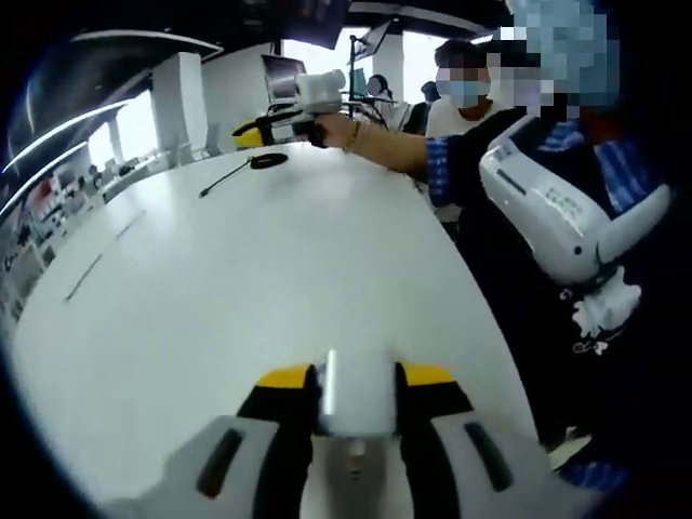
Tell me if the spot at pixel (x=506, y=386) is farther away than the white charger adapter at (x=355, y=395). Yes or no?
Yes
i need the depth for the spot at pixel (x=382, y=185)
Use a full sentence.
The distance from the camera to the spot at pixel (x=382, y=185) is 34.7 centimetres.
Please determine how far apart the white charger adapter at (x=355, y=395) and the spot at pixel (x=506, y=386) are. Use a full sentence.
The segment joining the white charger adapter at (x=355, y=395) and the spot at pixel (x=506, y=386) has a length of 10.3 centimetres.
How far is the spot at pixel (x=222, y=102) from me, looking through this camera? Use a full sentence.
Along the camera's viewing axis, the spot at pixel (x=222, y=102) is 355.7 centimetres out.
